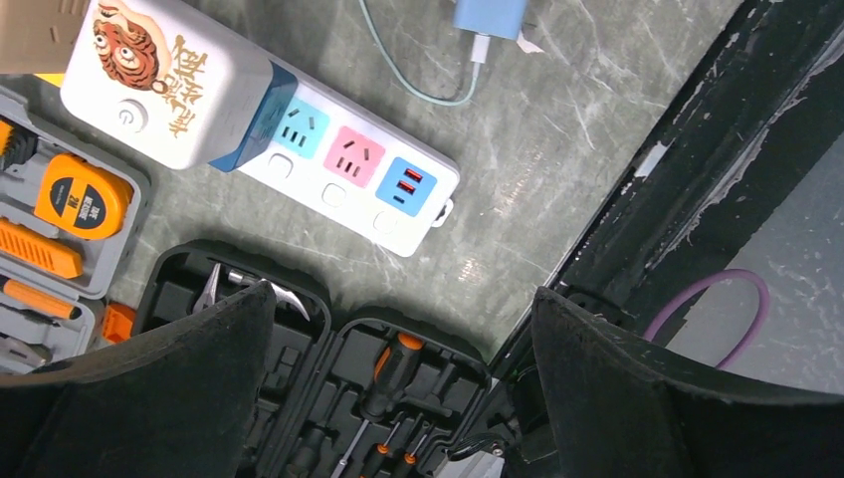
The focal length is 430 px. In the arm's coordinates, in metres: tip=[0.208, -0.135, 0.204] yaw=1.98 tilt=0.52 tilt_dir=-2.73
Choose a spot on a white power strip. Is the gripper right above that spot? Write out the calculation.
White power strip: pixel (347, 169)
Spot straight below the gripper: (414, 182)
Gap right in the picture ≈ -0.048 m
Gap up in the picture ≈ 0.008 m
Picture right, in the arm's axes = (cos(yaw), sin(yaw)) = (cos(1.98), sin(1.98)) = (-0.398, 0.917)
Picture up, in the arm's axes = (-sin(yaw), cos(yaw)) = (-0.917, -0.398)
Move = gap right × picture right + gap up × picture up = -0.048 × (-0.398, 0.917) + 0.008 × (-0.917, -0.398) = (0.012, -0.047) m
Target = tip + move = (0.208, -0.135) + (0.012, -0.047) = (0.220, -0.182) m
Distance to move = √(0.012² + (-0.047)²) = 0.049 m
Lined up (within 0.02 m)? 0.049 ≥ 0.02, so no
